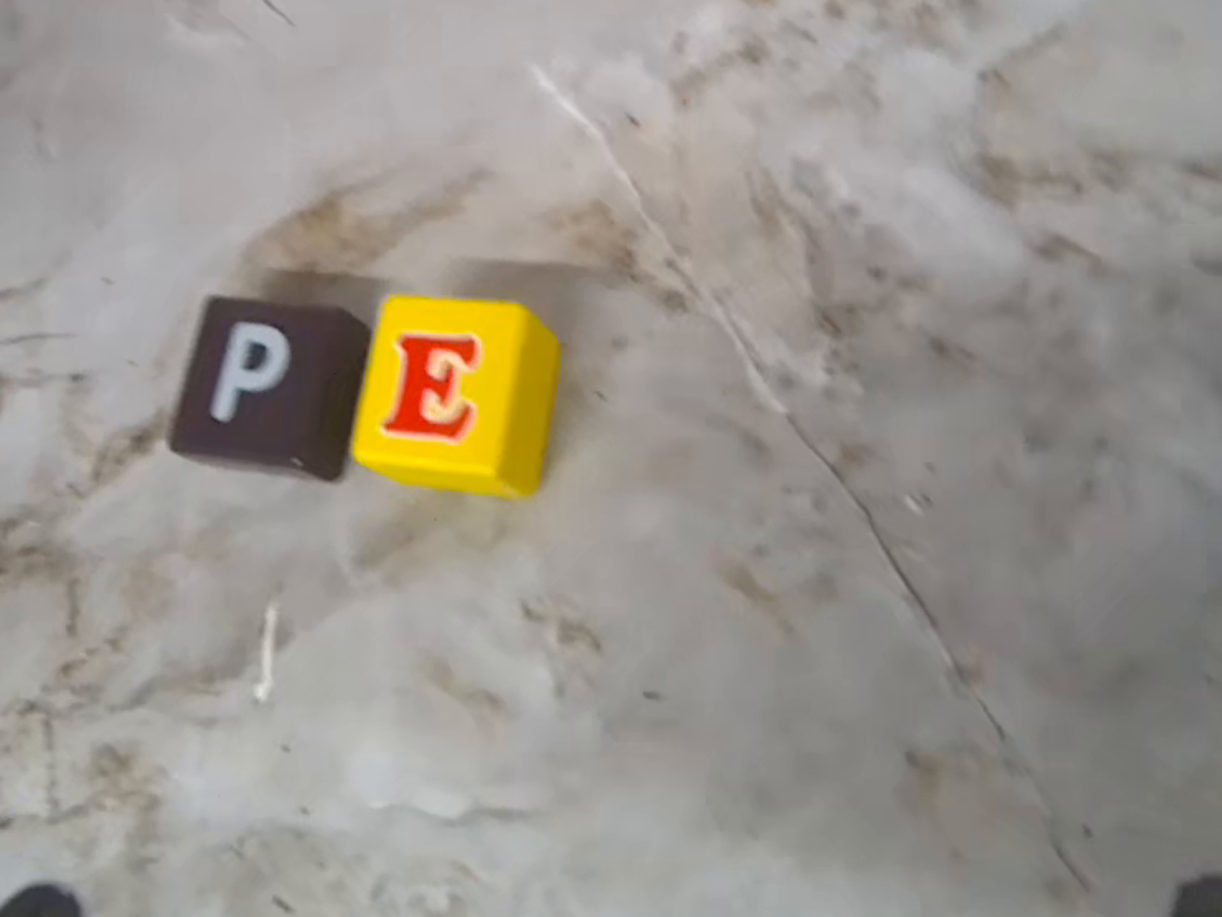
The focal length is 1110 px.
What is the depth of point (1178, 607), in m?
0.17
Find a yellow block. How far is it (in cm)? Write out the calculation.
Position in the image: (460, 362)
Edge pixels: (365, 380), (553, 407)
Apparent size = √((553 − 365)² + (407 − 380)²) = 190 px
Actual size ≈ 3.3 cm
Depth = focal length × actual size / apparent size = 1110 × 3.3 / 190 = 19.3 cm
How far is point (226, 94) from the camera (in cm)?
25.1
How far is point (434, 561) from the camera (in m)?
0.20
